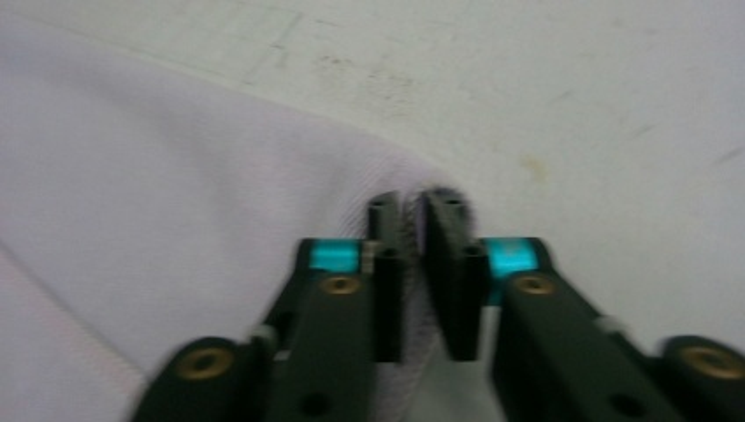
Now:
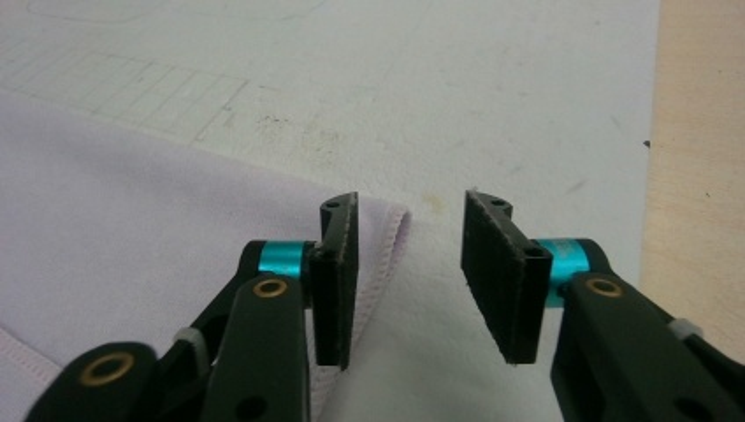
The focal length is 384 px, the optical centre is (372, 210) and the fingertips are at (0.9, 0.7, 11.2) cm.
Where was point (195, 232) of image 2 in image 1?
[242, 191]
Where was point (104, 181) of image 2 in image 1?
[145, 129]
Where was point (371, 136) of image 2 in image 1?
[452, 82]
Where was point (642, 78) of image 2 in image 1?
out of view
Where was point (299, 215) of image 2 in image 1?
[358, 172]
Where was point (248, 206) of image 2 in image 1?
[301, 161]
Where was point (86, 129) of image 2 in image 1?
[126, 69]
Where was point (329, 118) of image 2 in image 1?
[400, 60]
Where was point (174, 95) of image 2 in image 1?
[219, 31]
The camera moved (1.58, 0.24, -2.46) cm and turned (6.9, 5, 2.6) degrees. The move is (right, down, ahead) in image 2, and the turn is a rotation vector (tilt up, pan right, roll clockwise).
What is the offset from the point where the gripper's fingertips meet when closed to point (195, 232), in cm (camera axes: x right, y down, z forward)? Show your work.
Match in image 1: (242, 191)
Lens distortion: small
With the camera's turn undone = (242, 191) rotated by (-6.9, -5, -2.6) degrees = (203, 244)
Shift in y = 244 - 232 = 12 px
Pixels from centre = 244 - 210 = 34 px
Depth = (focal length * move down - pixels from centre * move ahead) / shift = (384 * 0.24 - 34 * (-2.46)) / 12 = (92.16 - (-83.64)) / 12 = 175.8 / 12 = 14.7 cm
Right of the camera = (x - centre x) * depth / focal length = (195 - 372) * 14.7 / 384 = -6.8 cm
Down from the camera = (y - centre y) * depth / focal length = (232 - 210) * 14.7 / 384 = 0.8 cm
From the fingertips = (right, down, depth) - fingertips = (-6.8, 0.8, 14.7) - (0.9, 0.7, 11.2) = (-7.7, 0.1, 3.5) cm
If I closed now, would that point be between the fingertips? no
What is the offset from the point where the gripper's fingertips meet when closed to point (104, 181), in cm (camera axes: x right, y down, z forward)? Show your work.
Match in image 1: (145, 129)
Lens distortion: small
With the camera's turn undone = (145, 129) rotated by (-6.9, -5, -2.6) degrees = (99, 185)
Shift in x = 99 - 104 = -5 px, too small to triangulate
Estimated depth: about 18.1 cm
Right of the camera: about -12.8 cm
Down from the camera: about -1.4 cm
From the fingertips = (right, down, depth) - fingertips = (-12.8, -1.4, 18.1) - (0.9, 0.7, 11.2) = (-13.7, -2.1, 6.9) cm
If I closed now, would that point be between the fingertips? no
